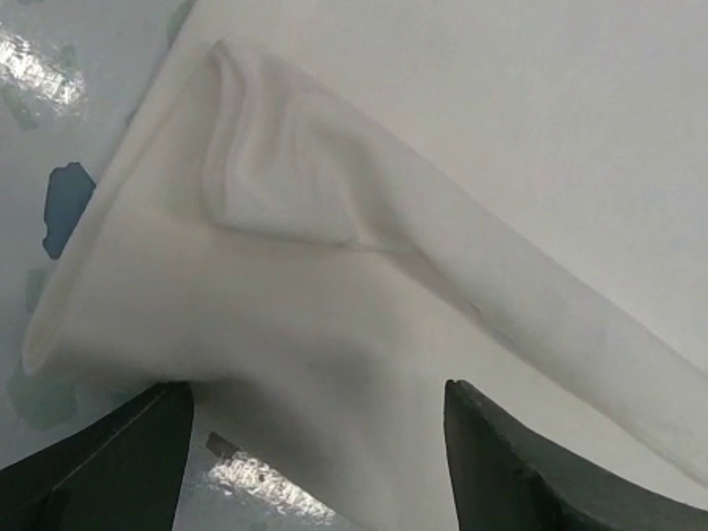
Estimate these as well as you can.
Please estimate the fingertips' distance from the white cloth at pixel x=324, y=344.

2.0 cm

